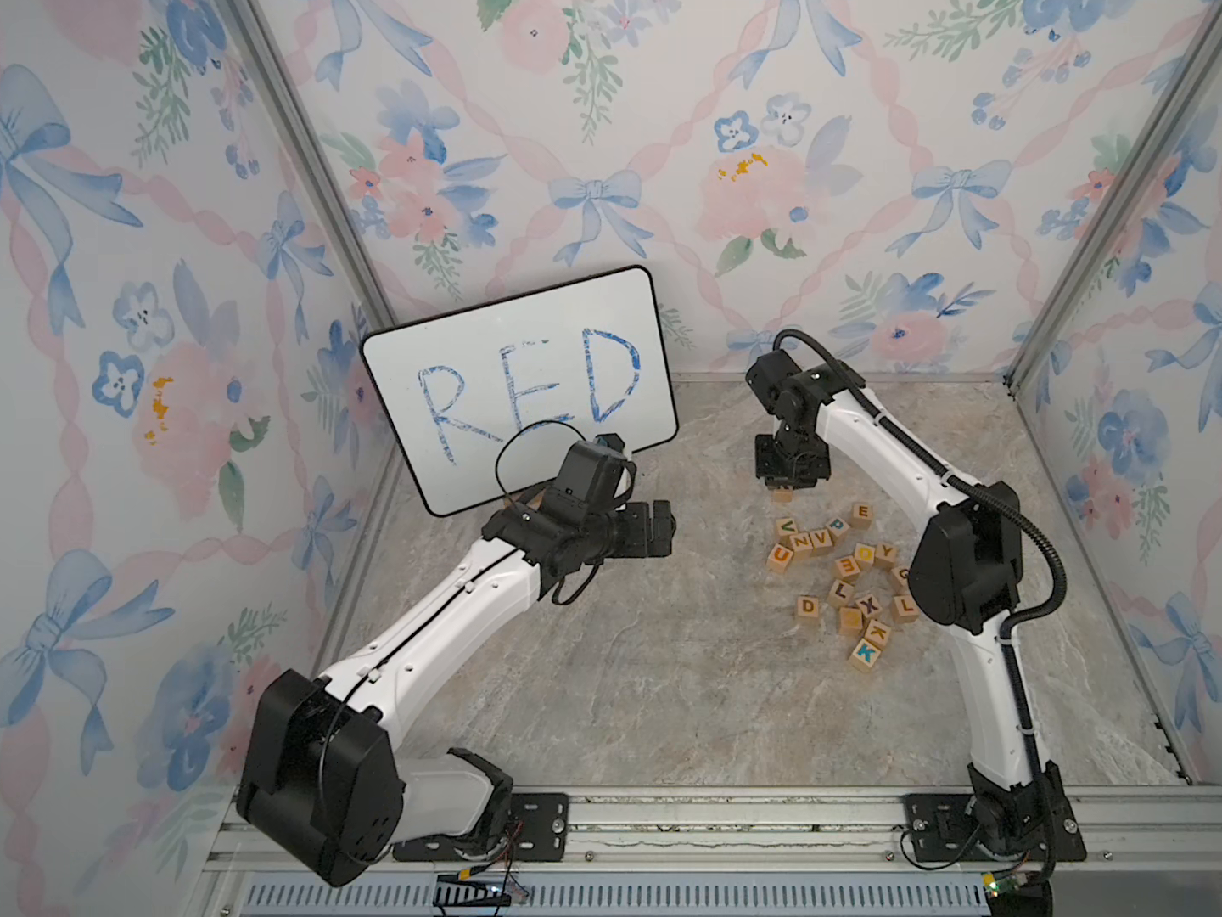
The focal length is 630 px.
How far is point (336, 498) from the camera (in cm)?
101.1
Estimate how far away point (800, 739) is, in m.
0.827
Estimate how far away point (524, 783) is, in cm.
80.0
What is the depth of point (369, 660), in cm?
45.1
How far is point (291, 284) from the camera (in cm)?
89.9
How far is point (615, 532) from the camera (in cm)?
71.1
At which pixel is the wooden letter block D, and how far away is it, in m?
(807, 604), 0.915 m
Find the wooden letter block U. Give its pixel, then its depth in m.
(779, 559), 0.961 m
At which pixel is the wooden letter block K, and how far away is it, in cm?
(866, 654), 87.2 cm
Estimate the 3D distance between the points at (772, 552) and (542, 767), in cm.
43.2
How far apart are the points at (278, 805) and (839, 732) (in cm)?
64.5
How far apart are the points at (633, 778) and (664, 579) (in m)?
0.276
